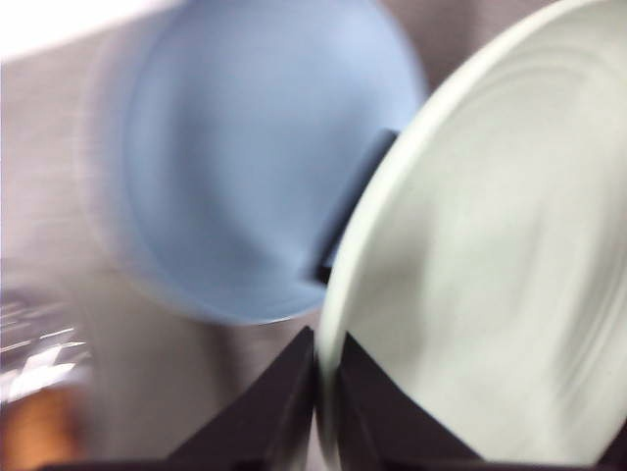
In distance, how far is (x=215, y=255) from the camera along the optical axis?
0.855 ft

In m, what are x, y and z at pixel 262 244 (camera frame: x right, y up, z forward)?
(-0.038, -0.007, 0.281)

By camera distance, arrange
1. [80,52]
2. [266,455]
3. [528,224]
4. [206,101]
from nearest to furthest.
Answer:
[266,455]
[528,224]
[206,101]
[80,52]

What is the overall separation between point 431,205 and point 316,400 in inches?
2.66

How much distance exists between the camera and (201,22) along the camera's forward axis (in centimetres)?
20.2

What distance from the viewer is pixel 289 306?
29.0 cm

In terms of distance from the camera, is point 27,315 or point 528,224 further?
point 27,315

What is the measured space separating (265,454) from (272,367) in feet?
0.102

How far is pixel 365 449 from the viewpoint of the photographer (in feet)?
0.236

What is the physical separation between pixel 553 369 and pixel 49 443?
32.2cm

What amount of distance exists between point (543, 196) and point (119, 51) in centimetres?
54.2

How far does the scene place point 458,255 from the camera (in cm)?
15.2

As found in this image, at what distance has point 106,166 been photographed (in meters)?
0.200

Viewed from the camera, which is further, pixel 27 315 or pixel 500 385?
pixel 27 315

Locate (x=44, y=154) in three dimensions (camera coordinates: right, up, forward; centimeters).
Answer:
(-35.3, 10.1, 56.7)

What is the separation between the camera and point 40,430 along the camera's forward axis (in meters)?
0.311

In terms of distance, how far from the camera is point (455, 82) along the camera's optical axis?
0.104m

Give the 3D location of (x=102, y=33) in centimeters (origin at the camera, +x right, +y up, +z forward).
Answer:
(-28.0, 25.5, 56.8)

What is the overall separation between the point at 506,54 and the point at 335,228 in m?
0.152

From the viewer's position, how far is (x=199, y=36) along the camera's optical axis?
0.206 meters

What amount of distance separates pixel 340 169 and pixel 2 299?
0.230m

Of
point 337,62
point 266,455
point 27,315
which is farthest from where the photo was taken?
point 27,315

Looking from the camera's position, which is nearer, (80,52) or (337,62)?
(337,62)
